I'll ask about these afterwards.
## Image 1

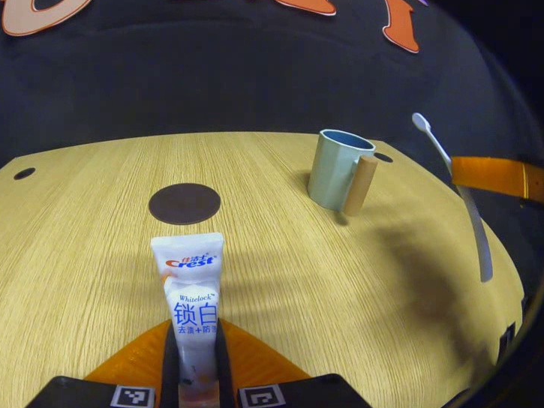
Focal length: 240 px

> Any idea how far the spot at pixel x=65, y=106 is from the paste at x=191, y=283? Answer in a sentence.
The actual distance between the spot at pixel x=65, y=106 and the paste at x=191, y=283 is close to 55.7 cm.
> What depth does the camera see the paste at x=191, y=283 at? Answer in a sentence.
In this image, the depth of the paste at x=191, y=283 is roughly 12.5 cm.
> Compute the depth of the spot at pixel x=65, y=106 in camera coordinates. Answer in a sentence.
The camera is separated from the spot at pixel x=65, y=106 by 35.0 cm.
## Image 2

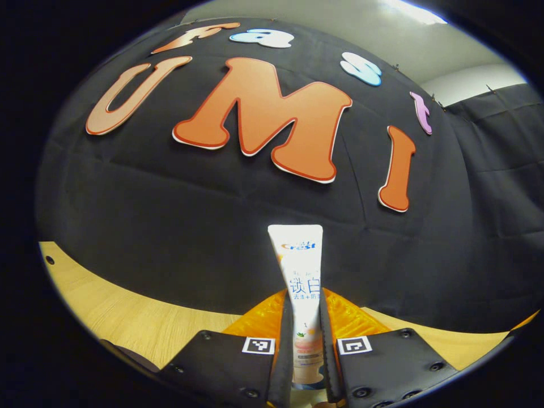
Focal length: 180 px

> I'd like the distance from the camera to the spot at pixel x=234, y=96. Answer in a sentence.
Measured from the camera, the spot at pixel x=234, y=96 is 36.1 cm away.
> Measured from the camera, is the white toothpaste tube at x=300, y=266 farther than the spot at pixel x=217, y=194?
No.
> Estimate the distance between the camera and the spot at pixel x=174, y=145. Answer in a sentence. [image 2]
From where the picture was taken, the spot at pixel x=174, y=145 is about 33.0 cm away.
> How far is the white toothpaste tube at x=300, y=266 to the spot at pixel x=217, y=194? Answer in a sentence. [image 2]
A straight line from the white toothpaste tube at x=300, y=266 to the spot at pixel x=217, y=194 would be 27.2 cm long.
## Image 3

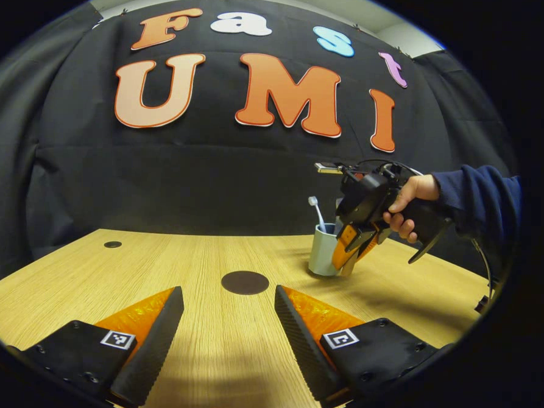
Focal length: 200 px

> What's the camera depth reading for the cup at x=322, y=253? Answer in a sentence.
The estimated depth of the cup at x=322, y=253 from the camera is 39.6 cm.
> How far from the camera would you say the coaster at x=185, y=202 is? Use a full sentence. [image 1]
The distance from the camera to the coaster at x=185, y=202 comes out to 28.2 cm.
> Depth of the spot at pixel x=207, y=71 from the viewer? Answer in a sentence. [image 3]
From the lens, the spot at pixel x=207, y=71 is about 47.6 cm away.
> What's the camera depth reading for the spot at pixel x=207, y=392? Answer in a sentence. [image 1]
Relative to the camera, the spot at pixel x=207, y=392 sits at a depth of 8.8 cm.
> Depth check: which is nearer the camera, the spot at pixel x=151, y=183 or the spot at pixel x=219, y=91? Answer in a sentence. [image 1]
Looking at the spot at pixel x=151, y=183 and the spot at pixel x=219, y=91, what sits nearer the lens is the spot at pixel x=151, y=183.
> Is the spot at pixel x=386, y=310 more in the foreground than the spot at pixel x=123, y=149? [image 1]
Yes.
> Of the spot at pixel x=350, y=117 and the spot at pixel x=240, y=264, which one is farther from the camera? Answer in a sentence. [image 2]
Of the spot at pixel x=240, y=264 and the spot at pixel x=350, y=117, the more remote from the camera is the spot at pixel x=350, y=117.
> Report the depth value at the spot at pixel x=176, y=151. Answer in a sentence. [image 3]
The distance between the lens and the spot at pixel x=176, y=151 is 52.8 cm.
